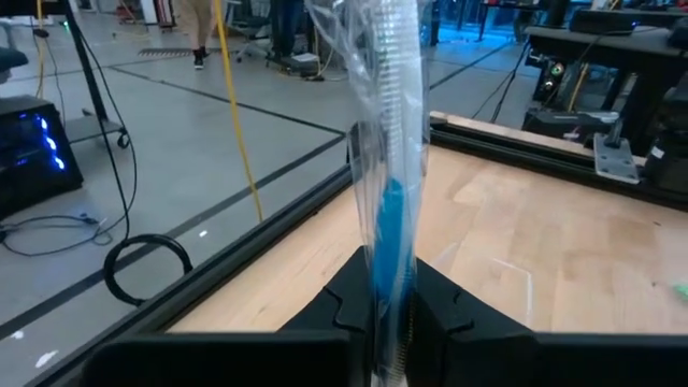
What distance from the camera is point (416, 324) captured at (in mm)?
76

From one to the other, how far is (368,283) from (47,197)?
242.4 cm

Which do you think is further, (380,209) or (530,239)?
(530,239)

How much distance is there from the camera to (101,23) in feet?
17.18

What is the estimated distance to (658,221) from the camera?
419 millimetres

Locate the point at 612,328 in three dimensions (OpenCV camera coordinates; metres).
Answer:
(0.218, 0.108, 0.283)

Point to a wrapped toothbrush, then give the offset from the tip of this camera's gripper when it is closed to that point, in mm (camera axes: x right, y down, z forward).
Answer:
(389, 161), offset (-1, -27, -36)

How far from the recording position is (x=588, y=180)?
48.5 cm

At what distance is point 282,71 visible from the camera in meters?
4.29

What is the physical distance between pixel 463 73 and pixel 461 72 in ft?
0.12

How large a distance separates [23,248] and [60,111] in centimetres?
155.9

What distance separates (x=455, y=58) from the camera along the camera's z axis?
15.781ft

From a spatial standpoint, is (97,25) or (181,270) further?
(97,25)

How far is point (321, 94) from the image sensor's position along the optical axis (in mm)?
3613

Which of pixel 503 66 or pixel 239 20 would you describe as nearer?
pixel 239 20

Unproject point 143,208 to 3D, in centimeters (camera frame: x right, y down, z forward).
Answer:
(-106.3, 5.7, 180.9)

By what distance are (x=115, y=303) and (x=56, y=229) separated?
67.0 cm

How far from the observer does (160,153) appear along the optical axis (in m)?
2.34
